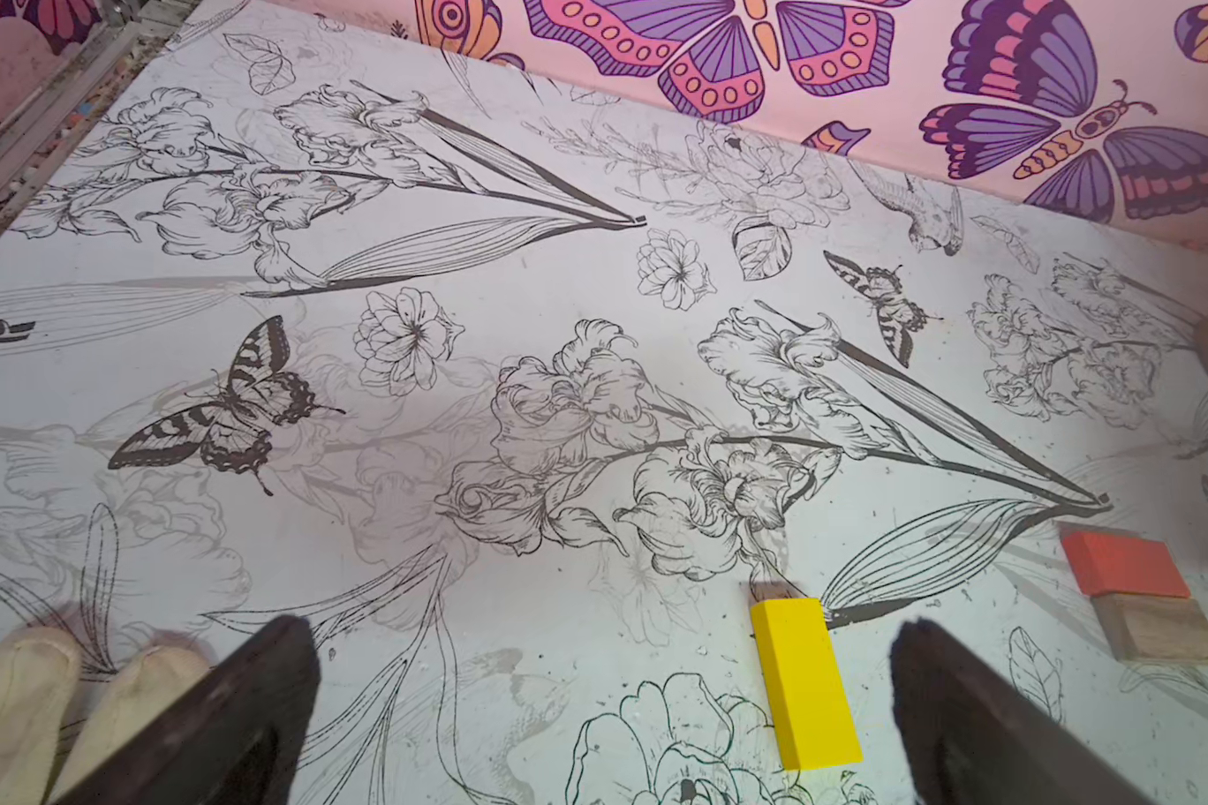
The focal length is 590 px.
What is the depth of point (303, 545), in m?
0.253
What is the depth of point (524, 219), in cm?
39.1
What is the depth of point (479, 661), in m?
0.246
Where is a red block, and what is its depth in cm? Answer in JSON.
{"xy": [1120, 563], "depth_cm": 33.6}
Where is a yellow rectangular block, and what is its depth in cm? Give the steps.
Location: (796, 648)
Opposite edges: (768, 691), (840, 674)
Span in the image = sqrt((840 - 768)^2 + (691 - 674)^2) = 74 px
Real span ≈ 3.4 cm
Distance = focal length * real span / span in the image = 590 * 3.4 / 74 = 27.1 cm
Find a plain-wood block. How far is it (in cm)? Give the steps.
Location: (1155, 629)
Opposite edges: (1157, 661), (1161, 597)
Span in the image = sqrt((1161 - 1157)^2 + (661 - 597)^2) = 64 px
Real span ≈ 3.3 cm
Distance = focal length * real span / span in the image = 590 * 3.3 / 64 = 30.4 cm
